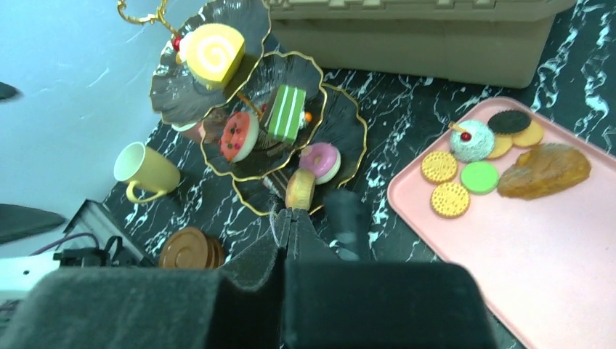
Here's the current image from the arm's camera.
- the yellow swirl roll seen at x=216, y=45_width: 0.051 m.
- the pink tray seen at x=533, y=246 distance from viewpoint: 0.363 m.
